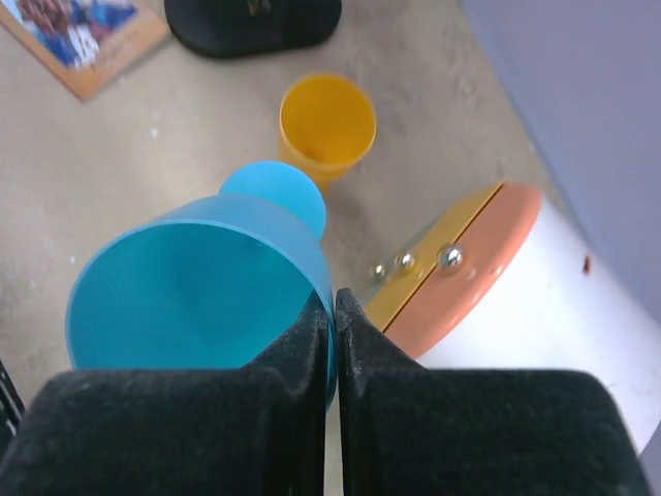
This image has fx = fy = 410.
[request] Where along the depth axis is the spot at 492,19, counting from the camera? In centimeters, please. Use a full sentence.
[reply] Along the camera's viewing axis, the spot at 492,19 is 58.2 centimeters out.
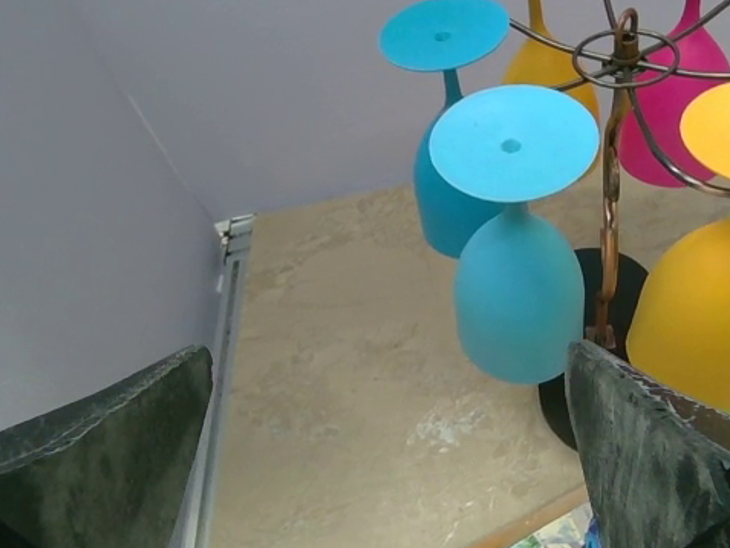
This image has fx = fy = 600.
[request] Where along the depth axis is the spot at 554,270, counting from the camera? In centimeters, please. Use a full sentence.
[reply] Along the camera's viewing axis, the spot at 554,270 is 31.3 centimeters out.
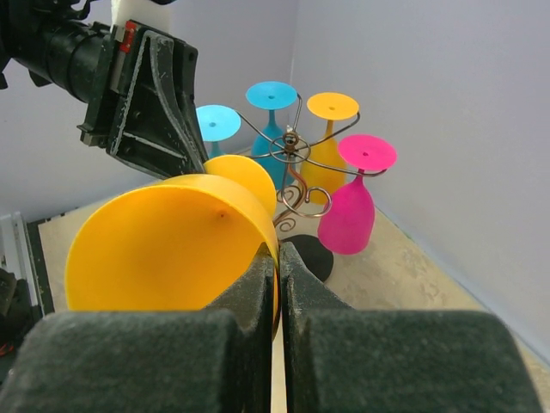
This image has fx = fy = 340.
[request] Where along the depth axis is the spot at 288,21, counting from the camera? In centimeters, please. Use a full sentence.
[reply] Along the camera's viewing axis, the spot at 288,21 is 82.4 centimeters out.
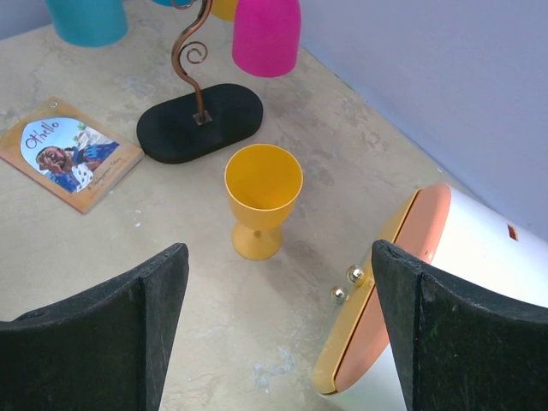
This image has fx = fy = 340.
[request] Where along the depth axis is the spot at 277,113, counting from the camera? In centimeters, please. Use a full sentence.
[reply] Along the camera's viewing axis, the spot at 277,113 is 61.8 centimeters out.
